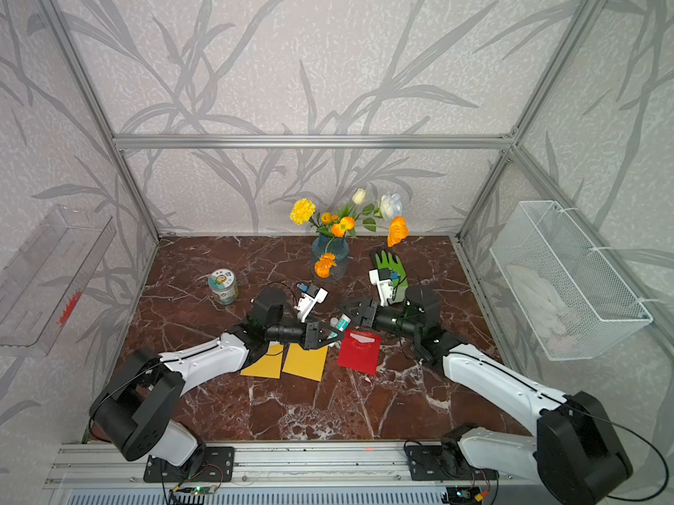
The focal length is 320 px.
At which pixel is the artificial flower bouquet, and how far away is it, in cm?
(389, 214), 83.2 cm
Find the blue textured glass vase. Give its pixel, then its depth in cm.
(338, 246), 101.4 cm
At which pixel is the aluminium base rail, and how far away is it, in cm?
(66, 464), 76.2 cm
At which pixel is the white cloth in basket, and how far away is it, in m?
(538, 299), 0.783 m
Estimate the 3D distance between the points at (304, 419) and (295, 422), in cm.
2.3
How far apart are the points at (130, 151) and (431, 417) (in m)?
1.151
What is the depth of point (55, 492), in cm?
72.3
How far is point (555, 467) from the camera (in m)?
0.424
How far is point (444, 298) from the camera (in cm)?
105.4
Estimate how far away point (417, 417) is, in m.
0.822
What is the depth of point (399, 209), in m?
0.839
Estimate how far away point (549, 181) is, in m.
0.844
